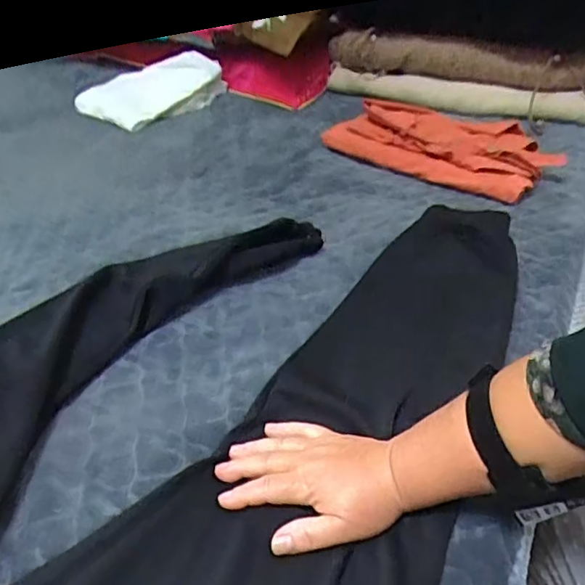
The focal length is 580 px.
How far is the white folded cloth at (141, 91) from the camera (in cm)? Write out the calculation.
Endpoints: (79, 112), (219, 63)
Physical size ≈ 28.9 cm
Apparent size = √((219 − 79)² + (112 − 63)²) = 148 px
Depth = focal length × physical size ÷ apparent size = 580 × 28.9 ÷ 148 = 113.3 cm
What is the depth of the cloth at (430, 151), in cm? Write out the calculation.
Endpoints: (324, 131), (533, 186)
Physical size ≈ 35.9 cm
Apparent size = √((533 − 324)² + (186 − 131)²) = 216 px
Depth = focal length × physical size ÷ apparent size = 580 × 35.9 ÷ 216 = 96.4 cm
